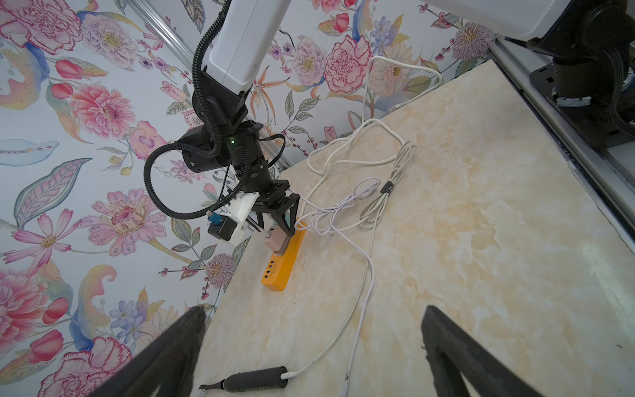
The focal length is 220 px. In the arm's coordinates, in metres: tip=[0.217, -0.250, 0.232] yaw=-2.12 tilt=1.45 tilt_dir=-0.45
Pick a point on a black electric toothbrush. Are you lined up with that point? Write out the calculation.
Black electric toothbrush: at (256, 377)
Going straight down, the gripper lands: below the picture
Gap right in the picture ≈ -0.269 m
Gap up in the picture ≈ 0.074 m
Picture right, in the arm's axes = (cos(yaw), sin(yaw)) = (cos(-2.12), sin(-2.12)) = (-0.522, -0.853)
Picture up, in the arm's axes = (-sin(yaw), cos(yaw)) = (0.853, -0.522)
Move = gap right * picture right + gap up * picture up = -0.269 * (-0.522, -0.853) + 0.074 * (0.853, -0.522) = (0.204, 0.191) m
Target = tip + move = (0.217, -0.250) + (0.204, 0.191) = (0.421, -0.059) m
Length of the move = sqrt(0.204^2 + 0.191^2) = 0.279 m
Lined up (within 0.02 m)? 0.279 >= 0.02, so no
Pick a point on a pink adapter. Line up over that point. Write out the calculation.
Pink adapter: at (275, 241)
Going straight down, the gripper lands: below the picture
Gap right in the picture ≈ -0.219 m
Gap up in the picture ≈ 0.274 m
Picture right, in the arm's axes = (cos(yaw), sin(yaw)) = (cos(-2.12), sin(-2.12)) = (-0.522, -0.853)
Picture up, in the arm's axes = (-sin(yaw), cos(yaw)) = (0.853, -0.522)
Move = gap right * picture right + gap up * picture up = -0.219 * (-0.522, -0.853) + 0.274 * (0.853, -0.522) = (0.348, 0.044) m
Target = tip + move = (0.217, -0.250) + (0.348, 0.044) = (0.565, -0.206) m
Length of the move = sqrt(0.348^2 + 0.044^2) = 0.351 m
Lined up before the move (within 0.02 m)? 0.351 >= 0.02, so no
